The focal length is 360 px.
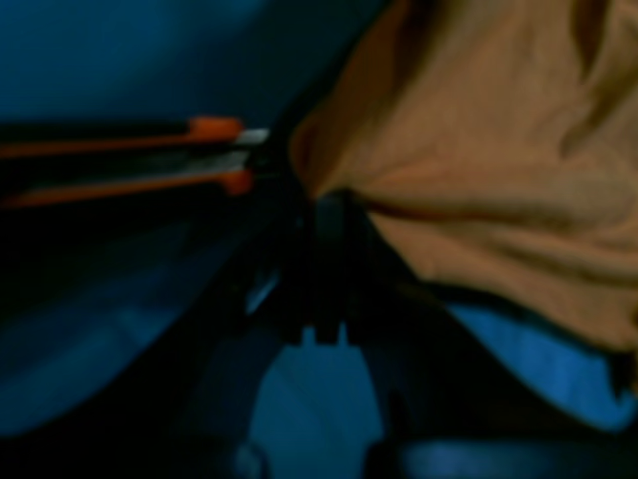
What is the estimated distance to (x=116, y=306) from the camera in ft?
0.427

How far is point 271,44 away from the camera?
156 millimetres

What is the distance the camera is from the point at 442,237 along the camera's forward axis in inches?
7.79

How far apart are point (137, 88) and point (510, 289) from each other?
0.228 meters

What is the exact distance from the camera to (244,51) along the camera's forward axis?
0.151 metres

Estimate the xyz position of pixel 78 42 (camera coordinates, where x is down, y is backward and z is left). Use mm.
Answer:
(-67, -123, 81)

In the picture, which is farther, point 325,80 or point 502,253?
point 502,253

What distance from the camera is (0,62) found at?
0.369 ft

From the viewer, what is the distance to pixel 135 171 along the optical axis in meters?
0.127

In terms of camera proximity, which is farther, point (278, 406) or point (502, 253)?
point (502, 253)

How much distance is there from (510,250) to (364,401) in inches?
5.13

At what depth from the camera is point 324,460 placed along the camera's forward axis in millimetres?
175

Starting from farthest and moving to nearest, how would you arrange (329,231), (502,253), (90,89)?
(502,253), (90,89), (329,231)

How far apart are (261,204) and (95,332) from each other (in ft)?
0.249

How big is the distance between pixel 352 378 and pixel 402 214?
8.7 cm

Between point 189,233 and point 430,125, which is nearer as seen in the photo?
point 189,233

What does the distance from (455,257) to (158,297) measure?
5.98 inches

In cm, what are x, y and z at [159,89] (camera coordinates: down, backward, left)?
(-5.6, -13.5, 5.9)

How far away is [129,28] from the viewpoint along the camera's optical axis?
0.130m

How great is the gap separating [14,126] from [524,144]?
255 mm

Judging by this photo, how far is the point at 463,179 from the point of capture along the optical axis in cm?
19.7

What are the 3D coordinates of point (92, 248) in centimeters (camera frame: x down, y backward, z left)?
(0.3, -12.5, 7.8)

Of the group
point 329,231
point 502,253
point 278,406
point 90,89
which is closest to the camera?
point 329,231
